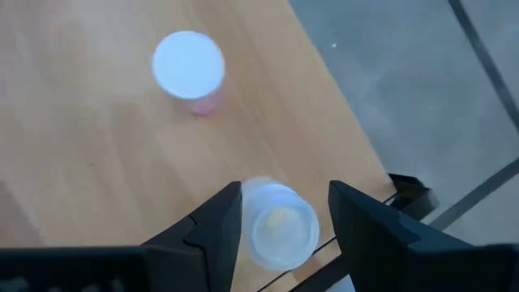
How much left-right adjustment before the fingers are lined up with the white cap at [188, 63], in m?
Close to 0.039 meters to the left.

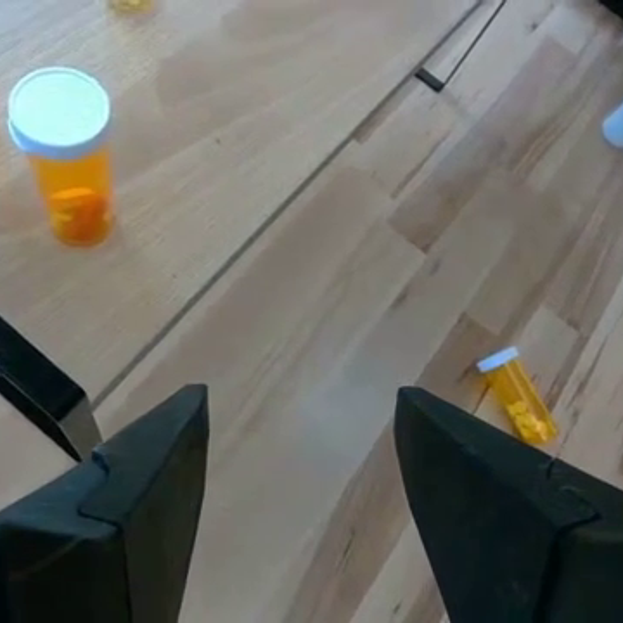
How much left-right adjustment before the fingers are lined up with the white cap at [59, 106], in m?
Close to 0.065 meters to the left.

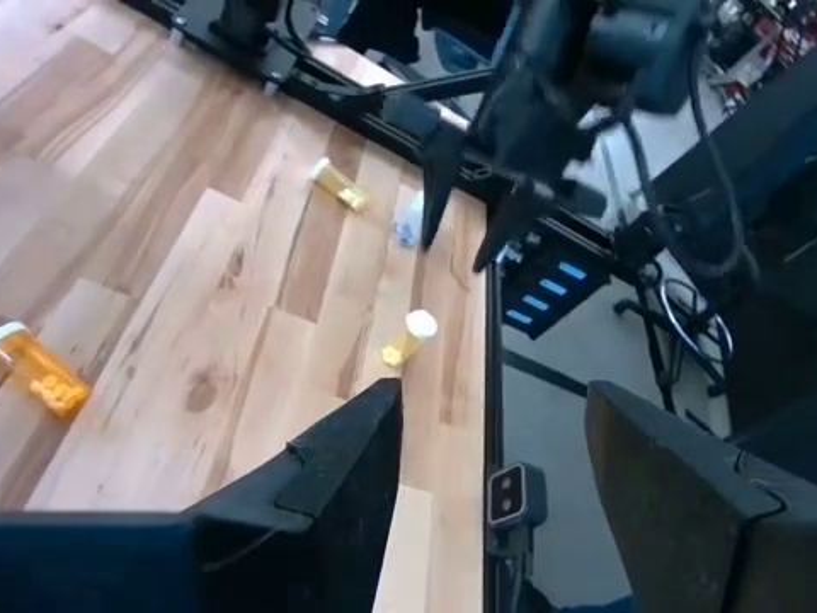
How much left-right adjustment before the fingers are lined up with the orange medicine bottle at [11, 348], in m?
Close to 0.282 meters to the left.

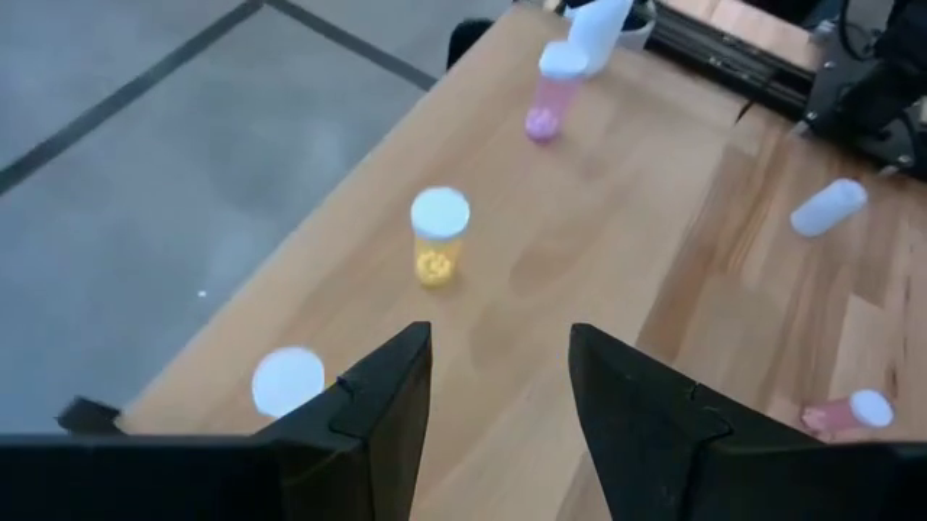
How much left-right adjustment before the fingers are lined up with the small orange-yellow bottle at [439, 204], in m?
Close to 0.023 meters to the left.

